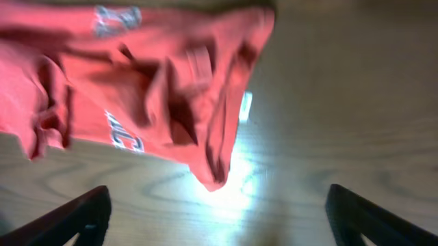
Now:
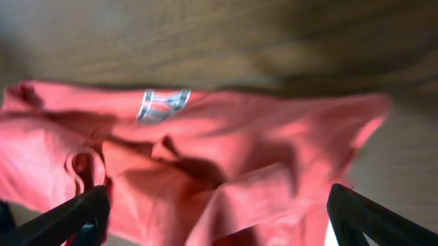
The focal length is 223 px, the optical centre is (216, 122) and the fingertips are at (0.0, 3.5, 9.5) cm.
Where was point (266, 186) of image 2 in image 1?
[196, 58]
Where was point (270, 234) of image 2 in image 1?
[203, 106]
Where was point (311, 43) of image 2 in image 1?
out of view
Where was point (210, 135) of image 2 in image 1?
[157, 39]
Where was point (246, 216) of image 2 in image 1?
[186, 77]
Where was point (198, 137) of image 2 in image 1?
[147, 43]
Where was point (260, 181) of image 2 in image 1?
[192, 54]
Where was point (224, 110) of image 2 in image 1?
[168, 20]
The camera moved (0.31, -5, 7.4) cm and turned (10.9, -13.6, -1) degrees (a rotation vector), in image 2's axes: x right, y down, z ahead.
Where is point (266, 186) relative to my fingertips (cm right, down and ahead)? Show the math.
Same point in image 1: (196, 58)
Lens distortion: small
Without the rotation = (196, 58) rotated by (-10.9, 13.6, 1) degrees = (250, 102)
Parallax in y = 102 − 186 = -84 px
Pixels from centre = 102 − 122 = -20 px
Depth = (focal length × move down − pixels from centre × move ahead) ÷ parallax = (223 × (-5) − (-20) × 7.4) ÷ (-84) = (-1115 − (-148)) ÷ (-84) = -967 ÷ (-84) = 11.5 cm
Right of the camera = (x − centre x) × depth ÷ focal length = (266 − 216) × 11.5 ÷ 223 = 2.6 cm
Down from the camera = (y − centre y) × depth ÷ focal length = (186 − 122) × 11.5 ÷ 223 = 3.3 cm
Offset = (right, down, depth) − fingertips = (2.6, 3.3, 11.5) − (0.0, 3.5, 9.5) = (2.6, -0.2, 2.0) cm
Between the fingers? no
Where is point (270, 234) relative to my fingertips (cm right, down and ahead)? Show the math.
Same point in image 1: (203, 106)
Lens distortion: small
Without the rotation = (203, 106) rotated by (-10.9, 13.6, 1) degrees = (257, 149)
Parallax in y = 149 − 234 = -85 px
Pixels from centre = 149 − 122 = 27 px
Depth = (focal length × move down − pixels from centre × move ahead) ÷ parallax = (223 × (-5) − 27 × 7.4) ÷ (-85) = (-1115 − 199.8) ÷ (-85) = -1314.8 ÷ (-85) = 15.5 cm
Right of the camera = (x − centre x) × depth ÷ focal length = (270 − 216) × 15.5 ÷ 223 = 3.8 cm
Down from the camera = (y − centre y) × depth ÷ focal length = (234 − 122) × 15.5 ÷ 223 = 7.8 cm
Offset = (right, down, depth) − fingertips = (3.8, 7.8, 15.5) − (0.0, 3.5, 9.5) = (3.8, 4.3, 6.0) cm
Between the fingers? no
